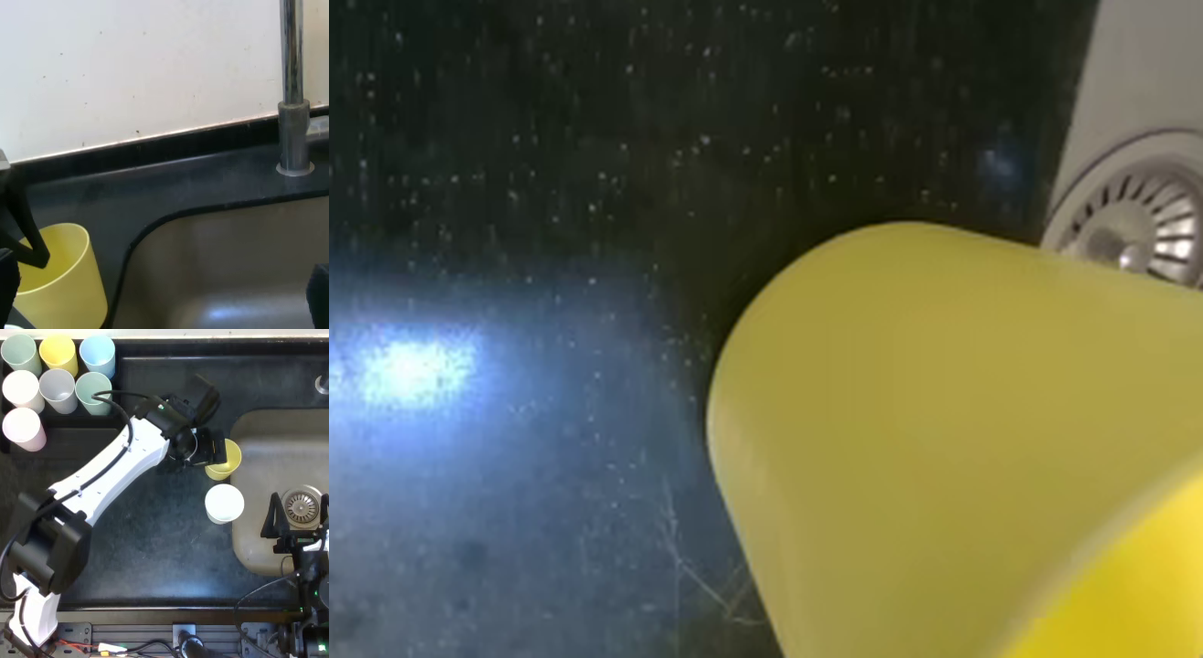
Question: how much further back is point x=597, y=7 compared to point x=894, y=401
Answer: 0.023 m

Question: How far off is point x=962, y=26 from point x=364, y=413?
Answer: 0.106 m

Question: How far are point x=1011, y=99 and point x=894, y=401 from each other?
Answer: 0.074 m

Question: How far is point x=536, y=403 away from point x=590, y=306?
Answer: 0.017 m

Question: What's the range from the camera to point x=962, y=26?
Answer: 0.157 m

Question: What distance is point x=1011, y=99 from the camera at?
Answer: 0.165 m

